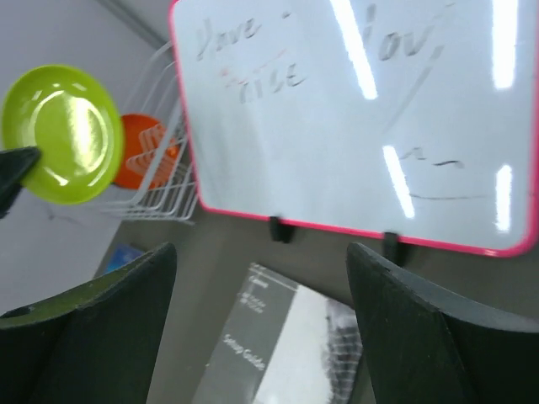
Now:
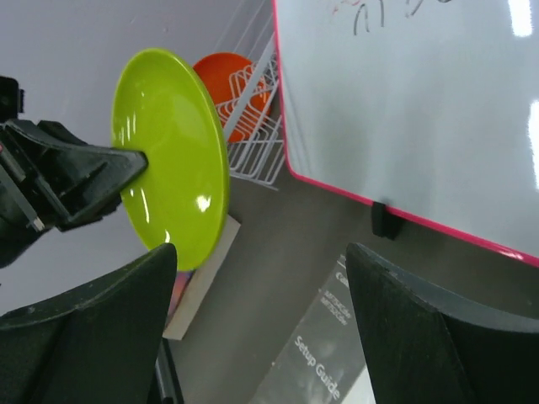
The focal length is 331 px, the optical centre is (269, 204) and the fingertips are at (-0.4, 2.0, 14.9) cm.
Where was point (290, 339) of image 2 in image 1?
[220, 340]
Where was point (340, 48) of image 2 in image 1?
[233, 111]
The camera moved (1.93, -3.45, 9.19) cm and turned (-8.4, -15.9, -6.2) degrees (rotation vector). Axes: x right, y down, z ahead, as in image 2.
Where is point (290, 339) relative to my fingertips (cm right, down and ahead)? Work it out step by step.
Match in image 1: (220, 340)
Lens distortion: small
Without the rotation = (220, 340) rotated by (8.4, 15.9, 6.2) degrees = (301, 284)
Parallax in y = 284 − 339 = -55 px
Pixels from centre = 284 − 204 = 80 px
Depth = (focal length × move down − pixels from centre × move ahead) / parallax = (331 × (-3.45) − 80 × 9.19) / (-55) = (-1141.95 − 735.2) / (-55) = -1877.15 / (-55) = 34.1 cm
Right of the camera = (x − centre x) × depth / focal length = (290 − 269) × 34.1 / 331 = 2.2 cm
Down from the camera = (y − centre y) × depth / focal length = (339 − 204) × 34.1 / 331 = 13.9 cm
Offset = (right, down, depth) − fingertips = (2.2, 13.9, 34.1) − (-0.4, 2.0, 14.9) = (2.6, 11.9, 19.2) cm
Between the fingers? no
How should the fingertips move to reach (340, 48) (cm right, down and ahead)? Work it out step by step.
Match in image 1: (233, 111)
Lens distortion: small
Without the rotation = (233, 111) rotated by (8.4, 15.9, 6.2) degrees = (340, 56)
Parallax in y = 56 − 48 = 8 px, too small to triangulate
Depth ≈ 28.3 cm
Right of the camera ≈ 6.2 cm
Down from the camera ≈ -13.5 cm
Offset = (right, down, depth) − fingertips = (6.2, -13.5, 28.3) − (-0.4, 2.0, 14.9) = (6.6, -15.5, 13.4) cm
Between the fingers? no
